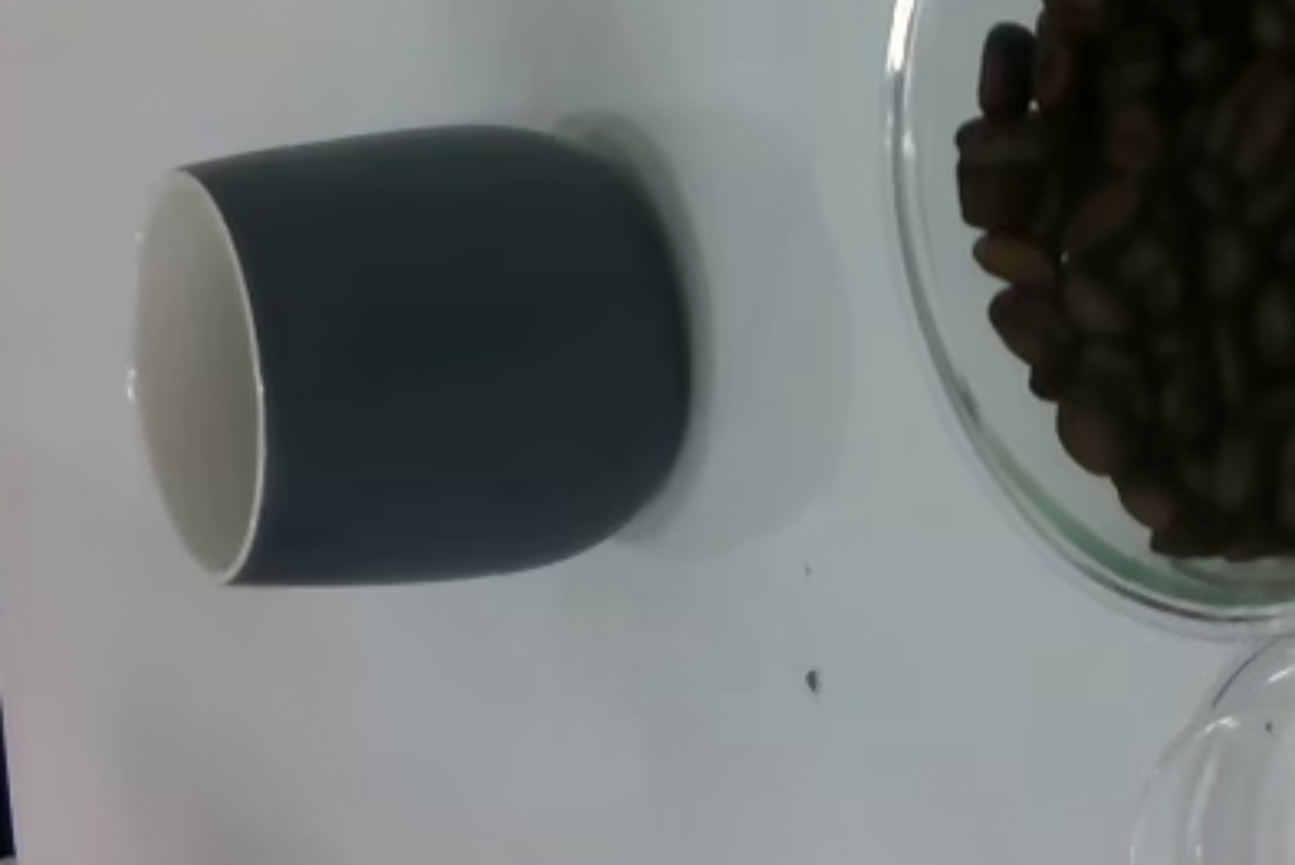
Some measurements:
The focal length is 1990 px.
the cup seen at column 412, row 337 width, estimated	0.113 meters
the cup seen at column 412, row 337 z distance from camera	0.369 meters
